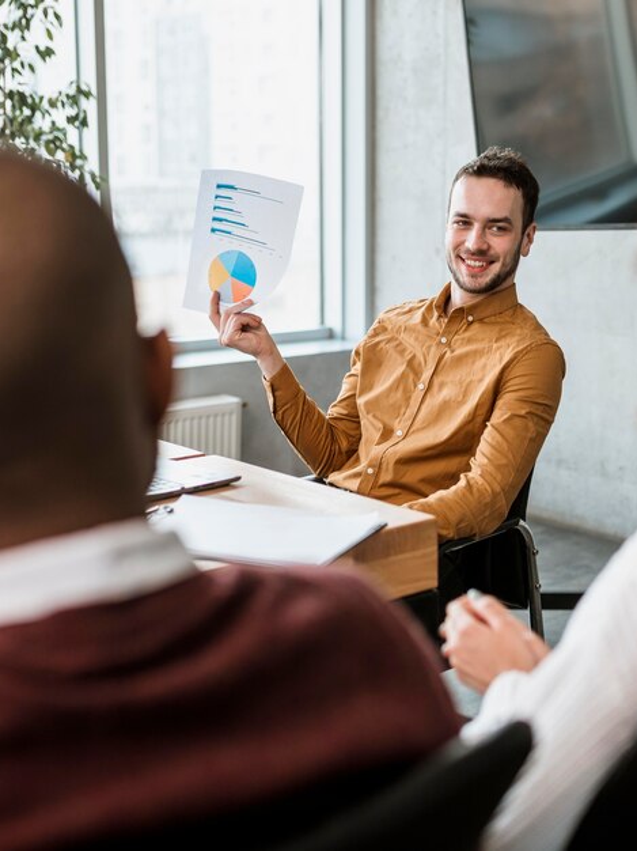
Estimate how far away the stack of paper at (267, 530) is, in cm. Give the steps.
Edges: (150, 512), (371, 536)
Real span ~ 33.0 cm
Apparent span = sqrt((371 - 150)**2 + (536 - 512)**2) = 222 px
Focal length ~ 1120 px
Depth = focal length * real span / apparent span = 1120 * 33.0 / 222 = 166.5 cm
